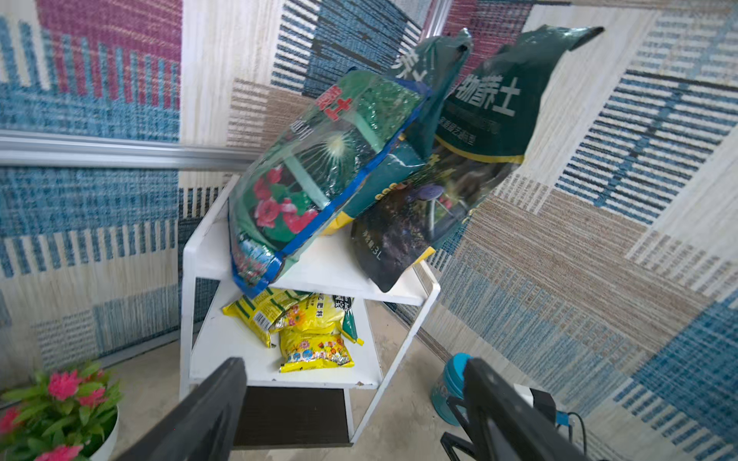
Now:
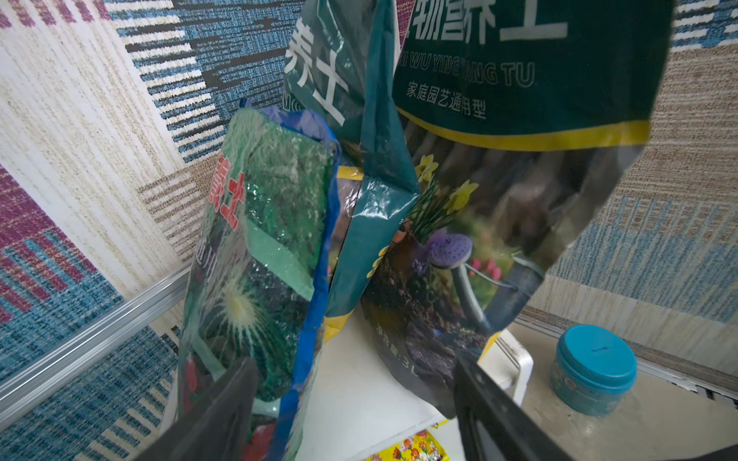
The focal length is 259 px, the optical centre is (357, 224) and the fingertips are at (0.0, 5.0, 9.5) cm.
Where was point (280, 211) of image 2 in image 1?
[376, 116]
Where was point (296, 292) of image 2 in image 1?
[372, 147]
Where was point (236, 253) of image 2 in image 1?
[338, 127]
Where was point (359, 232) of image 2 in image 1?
[388, 162]
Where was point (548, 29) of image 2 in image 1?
[509, 111]
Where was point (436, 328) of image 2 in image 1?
[405, 229]
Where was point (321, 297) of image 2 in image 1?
[384, 155]
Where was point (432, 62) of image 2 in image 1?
[458, 111]
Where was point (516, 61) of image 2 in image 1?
[494, 121]
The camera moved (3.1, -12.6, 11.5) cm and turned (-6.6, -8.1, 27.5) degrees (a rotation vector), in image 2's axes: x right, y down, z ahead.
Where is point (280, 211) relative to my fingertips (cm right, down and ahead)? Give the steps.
Match in image 1: (376, 116)
Lens distortion: small, but non-square pixels can throw off triangulation
Estimated depth ≈ 11.7 cm
Right of the camera = (x - centre x) · depth / focal length = (280 - 357) · 11.7 / 259 = -3.5 cm
Down from the camera = (y - centre y) · depth / focal length = (211 - 224) · 11.7 / 259 = -0.6 cm
Offset = (right, down, depth) - fingertips = (-3.5, -0.6, 11.7) - (0.0, 5.0, 9.5) = (-3.5, -5.6, 2.2) cm
Would the fingertips close on that exact spot? no
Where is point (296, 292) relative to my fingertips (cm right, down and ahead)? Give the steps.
Match in image 1: (372, 147)
Lens distortion: small
Corrected for the turn = (372, 147) rotated by (6.6, 8.1, -27.5) degrees = (362, 107)
Shift in y = 107 - 292 = -185 px
Pixels from centre = 107 - 224 = -117 px
Depth = (focal length · move down - pixels from centre · move ahead) / shift = (259 · (-12.6) - (-117) · 11.5) / (-185) = (-3263.4 - (-1345.5)) / (-185) = -1917.9 / (-185) = 10.4 cm
Right of the camera ≈ -2.4 cm
Down from the camera ≈ 2.5 cm
Offset = (right, down, depth) - fingertips = (-2.4, 2.5, 10.4) - (0.0, 5.0, 9.5) = (-2.4, -2.5, 0.9) cm
Would the fingertips close on that exact spot? no
